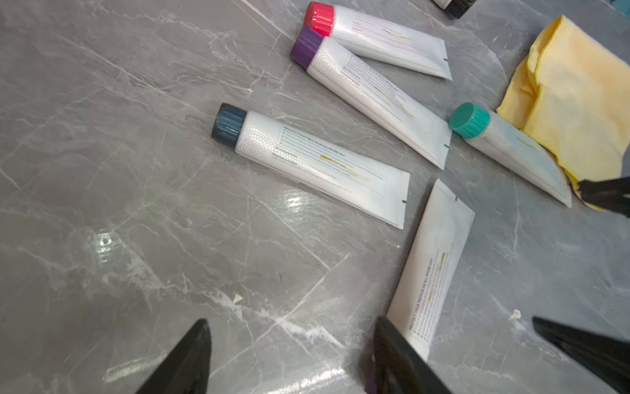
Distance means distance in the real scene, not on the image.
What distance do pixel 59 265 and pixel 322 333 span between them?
0.176 m

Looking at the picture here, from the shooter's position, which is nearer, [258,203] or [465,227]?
[258,203]

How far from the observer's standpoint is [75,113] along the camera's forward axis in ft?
0.553

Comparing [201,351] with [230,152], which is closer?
[201,351]

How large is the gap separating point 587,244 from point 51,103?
50.0 centimetres

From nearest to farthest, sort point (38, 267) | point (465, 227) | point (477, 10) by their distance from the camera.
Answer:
point (38, 267), point (465, 227), point (477, 10)

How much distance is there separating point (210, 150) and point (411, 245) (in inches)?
7.14

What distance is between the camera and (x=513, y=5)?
352mm

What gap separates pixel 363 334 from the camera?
207mm

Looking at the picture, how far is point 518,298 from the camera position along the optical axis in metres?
0.261

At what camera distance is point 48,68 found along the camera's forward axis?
16.7 centimetres

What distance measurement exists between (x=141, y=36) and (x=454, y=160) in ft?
0.972

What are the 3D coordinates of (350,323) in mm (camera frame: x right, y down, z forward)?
(25, 88, 205)

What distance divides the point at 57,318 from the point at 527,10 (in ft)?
1.859

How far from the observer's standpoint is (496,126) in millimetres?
253

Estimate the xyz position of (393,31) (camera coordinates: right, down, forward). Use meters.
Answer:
(0.072, -0.145, 0.245)

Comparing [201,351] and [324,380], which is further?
[324,380]

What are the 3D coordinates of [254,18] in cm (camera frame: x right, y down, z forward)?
(-5.5, -15.1, 22.7)

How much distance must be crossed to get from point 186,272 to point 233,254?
32 millimetres

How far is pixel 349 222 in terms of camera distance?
0.220 metres

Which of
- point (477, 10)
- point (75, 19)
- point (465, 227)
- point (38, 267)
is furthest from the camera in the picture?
point (477, 10)

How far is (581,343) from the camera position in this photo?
0.150 m

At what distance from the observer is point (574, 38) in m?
0.330
